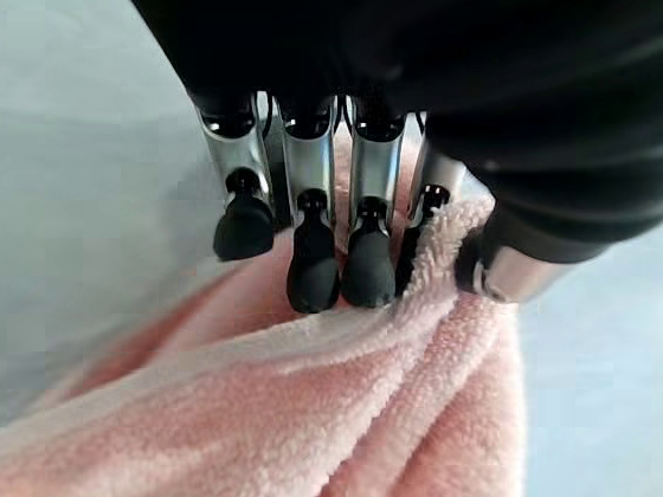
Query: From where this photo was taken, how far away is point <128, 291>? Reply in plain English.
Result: Point <128, 291> appears at a camera distance of 184 millimeters.
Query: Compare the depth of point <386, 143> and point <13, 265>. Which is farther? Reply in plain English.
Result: Between point <386, 143> and point <13, 265>, the greater distance from the camera belongs to point <13, 265>.
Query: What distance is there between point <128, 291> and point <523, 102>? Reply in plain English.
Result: The segment joining point <128, 291> and point <523, 102> has a length of 185 millimeters.
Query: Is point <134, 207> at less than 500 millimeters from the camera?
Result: Yep
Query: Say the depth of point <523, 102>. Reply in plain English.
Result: Point <523, 102> is at a depth of 52 millimeters.
